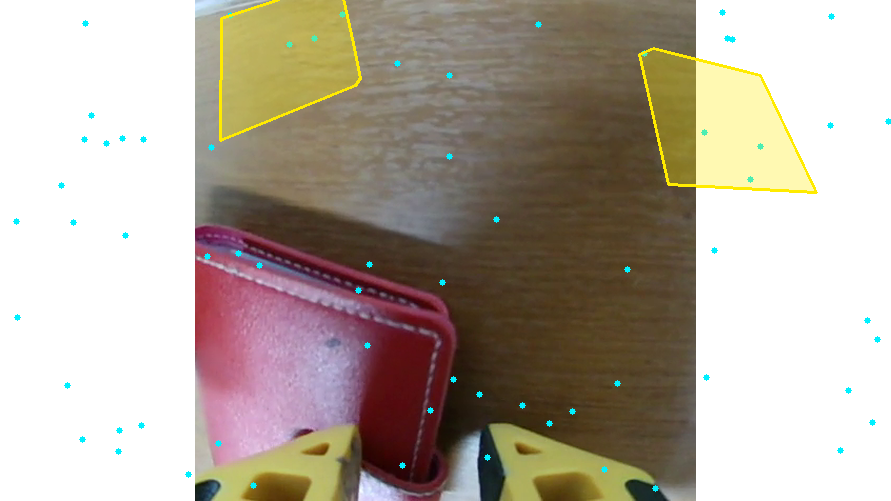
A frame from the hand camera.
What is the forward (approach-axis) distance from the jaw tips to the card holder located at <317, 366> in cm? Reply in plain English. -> Roughly 0.8cm.
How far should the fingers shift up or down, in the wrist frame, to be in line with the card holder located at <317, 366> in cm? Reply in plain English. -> 1.2cm up in the tool frame.
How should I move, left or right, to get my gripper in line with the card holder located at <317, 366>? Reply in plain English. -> Hmm, left.
